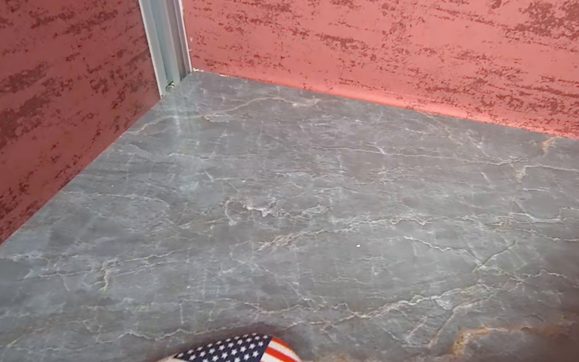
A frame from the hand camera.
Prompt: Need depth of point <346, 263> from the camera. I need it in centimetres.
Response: ~24.6 cm

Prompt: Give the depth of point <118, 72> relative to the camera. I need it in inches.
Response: ~16.6 in

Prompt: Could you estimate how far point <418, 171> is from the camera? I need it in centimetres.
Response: ~32.5 cm

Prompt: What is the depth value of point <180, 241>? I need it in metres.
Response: ~0.263 m

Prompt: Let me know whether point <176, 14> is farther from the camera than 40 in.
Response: no

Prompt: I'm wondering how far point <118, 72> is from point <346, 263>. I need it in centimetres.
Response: ~32.7 cm

